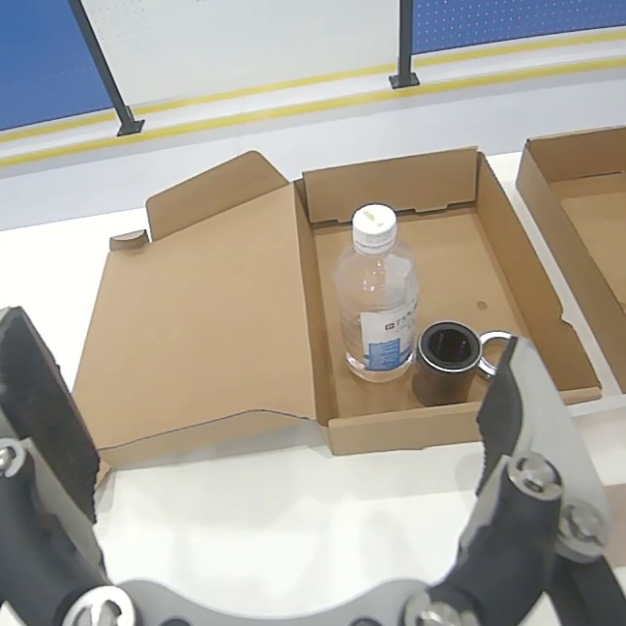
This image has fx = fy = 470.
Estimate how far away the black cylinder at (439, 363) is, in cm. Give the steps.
Physical size ~ 4.6 cm
Endpoints: (414, 359), (474, 370)
Apparent size = sqrt((474 - 414)**2 + (370 - 359)**2) = 61 px
Depth = focal length * physical size / apparent size = 470 * 4.6 / 61 = 35.4 cm
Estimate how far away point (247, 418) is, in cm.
34.4
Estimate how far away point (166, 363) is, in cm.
46.7
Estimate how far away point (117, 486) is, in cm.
43.0
